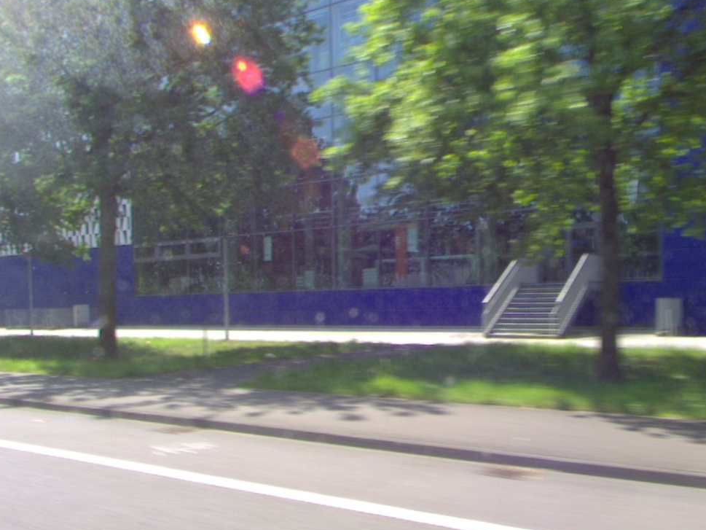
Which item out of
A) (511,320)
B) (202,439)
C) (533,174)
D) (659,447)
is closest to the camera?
(659,447)

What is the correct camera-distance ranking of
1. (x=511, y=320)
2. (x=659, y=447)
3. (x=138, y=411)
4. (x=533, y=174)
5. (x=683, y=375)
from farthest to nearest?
1. (x=511, y=320)
2. (x=533, y=174)
3. (x=683, y=375)
4. (x=138, y=411)
5. (x=659, y=447)

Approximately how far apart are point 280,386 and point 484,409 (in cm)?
435

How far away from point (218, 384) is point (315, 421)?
477cm

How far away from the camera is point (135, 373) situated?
1574cm

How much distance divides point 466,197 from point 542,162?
2046 mm

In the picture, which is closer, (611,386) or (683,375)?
(611,386)

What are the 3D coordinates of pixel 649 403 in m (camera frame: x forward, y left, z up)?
(8.99, -3.90, -1.74)

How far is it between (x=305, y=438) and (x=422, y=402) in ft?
7.74

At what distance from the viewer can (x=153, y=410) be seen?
11.0 m

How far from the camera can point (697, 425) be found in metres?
7.99

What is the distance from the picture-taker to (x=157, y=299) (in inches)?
1712

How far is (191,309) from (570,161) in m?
28.2

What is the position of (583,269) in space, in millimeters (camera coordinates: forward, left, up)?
(25016, -8309, -132)

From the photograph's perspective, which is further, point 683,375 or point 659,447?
point 683,375

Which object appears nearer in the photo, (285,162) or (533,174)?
(533,174)

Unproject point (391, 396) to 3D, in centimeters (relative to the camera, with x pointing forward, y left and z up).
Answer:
(1135, -63, -203)

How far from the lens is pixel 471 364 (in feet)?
53.2

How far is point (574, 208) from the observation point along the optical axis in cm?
1854

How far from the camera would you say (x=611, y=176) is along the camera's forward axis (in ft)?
42.3

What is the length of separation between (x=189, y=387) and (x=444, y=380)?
4708 mm

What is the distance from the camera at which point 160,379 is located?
48.8ft

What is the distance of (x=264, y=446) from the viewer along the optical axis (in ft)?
27.6
